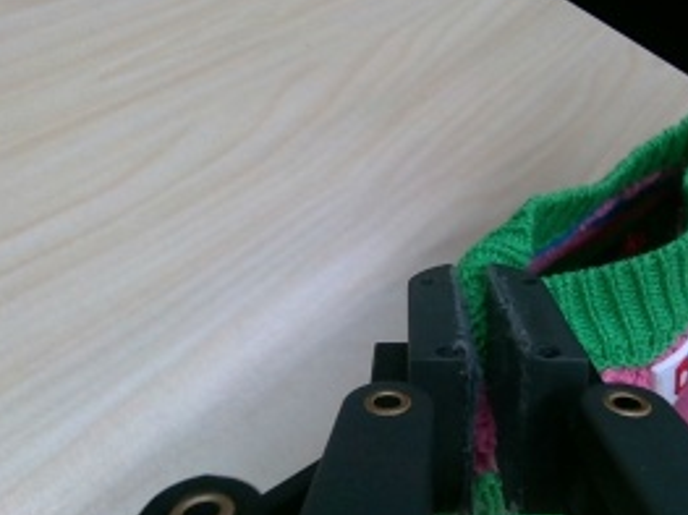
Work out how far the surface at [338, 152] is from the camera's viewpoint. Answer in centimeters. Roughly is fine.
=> 27 cm, roughly.
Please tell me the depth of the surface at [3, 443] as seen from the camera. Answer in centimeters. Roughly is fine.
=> Around 18 cm.
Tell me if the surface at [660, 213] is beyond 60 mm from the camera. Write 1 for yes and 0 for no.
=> 1
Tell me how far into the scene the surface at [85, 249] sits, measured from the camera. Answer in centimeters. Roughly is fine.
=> Its depth is about 22 cm.
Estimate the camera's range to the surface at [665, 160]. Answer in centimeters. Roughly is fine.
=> The surface at [665, 160] sits about 13 cm away.
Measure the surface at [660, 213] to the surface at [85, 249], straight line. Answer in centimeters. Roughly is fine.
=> About 20 cm apart.
